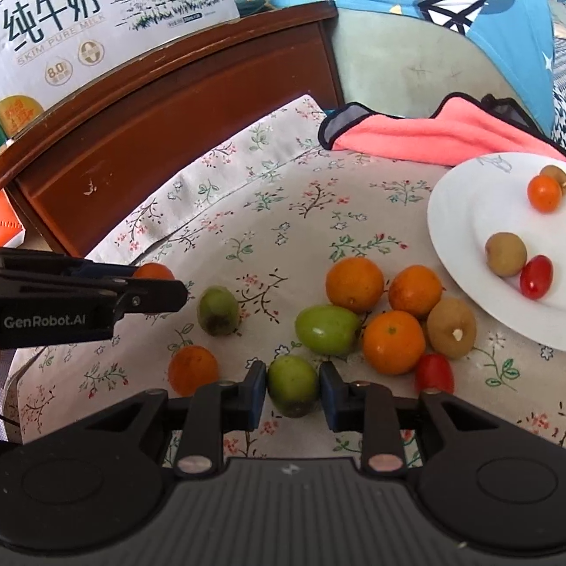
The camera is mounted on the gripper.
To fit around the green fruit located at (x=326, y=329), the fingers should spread 3.5 cm.
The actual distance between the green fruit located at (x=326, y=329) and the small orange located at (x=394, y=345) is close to 3.6 cm.
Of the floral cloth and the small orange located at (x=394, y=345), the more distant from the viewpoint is the floral cloth.
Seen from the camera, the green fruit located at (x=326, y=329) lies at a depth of 16.4 cm.
